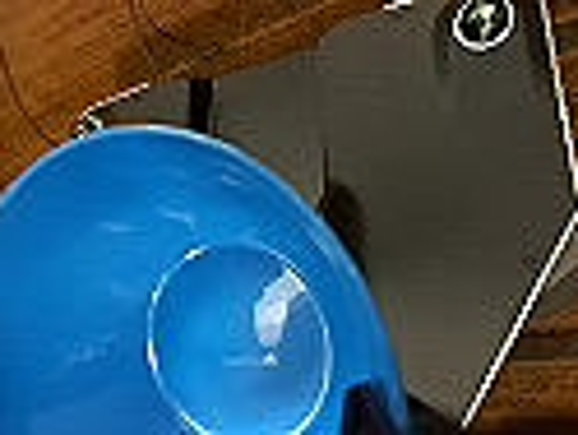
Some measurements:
Measured from the camera, the spot at pixel (x=335, y=141) is 0.45 m away.
Measured from the camera, the bright blue bowl at (x=168, y=289) is 0.19 m away.
Measured from the camera, the spot at pixel (x=159, y=256) is 0.19 m away.
Measured from the camera, the spot at pixel (x=557, y=233) is 0.34 m away.
Measured from the camera, the spot at pixel (x=122, y=62) is 1.02 m away.
Measured from the camera, the spot at pixel (x=252, y=201) is 0.15 m away.
In this image, the depth of the spot at pixel (x=571, y=164) is roughly 0.34 m.
The depth at the spot at pixel (x=418, y=242) is 0.40 m.
